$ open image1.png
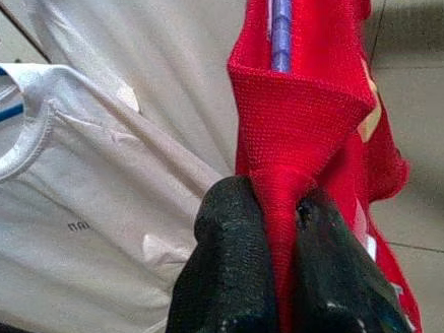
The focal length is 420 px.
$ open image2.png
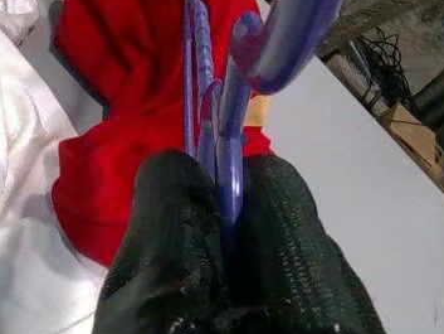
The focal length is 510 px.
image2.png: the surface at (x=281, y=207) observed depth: 73 millimetres.
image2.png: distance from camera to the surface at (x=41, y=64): 269 millimetres.
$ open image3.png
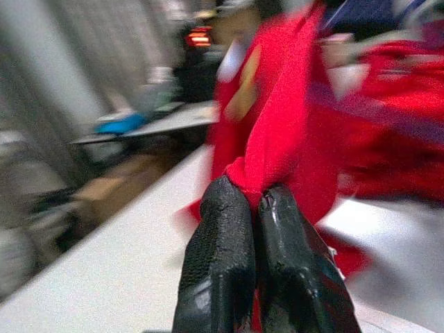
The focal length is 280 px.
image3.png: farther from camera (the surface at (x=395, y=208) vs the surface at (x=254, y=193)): The surface at (x=395, y=208).
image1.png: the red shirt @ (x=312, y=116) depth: 79 millimetres.
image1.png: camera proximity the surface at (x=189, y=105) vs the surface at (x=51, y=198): The surface at (x=51, y=198).
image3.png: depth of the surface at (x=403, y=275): 259 millimetres.
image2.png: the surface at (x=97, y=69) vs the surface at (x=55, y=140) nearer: The surface at (x=55, y=140).
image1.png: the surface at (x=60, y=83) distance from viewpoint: 322 millimetres.
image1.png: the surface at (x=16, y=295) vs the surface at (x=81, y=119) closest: The surface at (x=81, y=119).
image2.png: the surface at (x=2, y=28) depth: 250 millimetres.
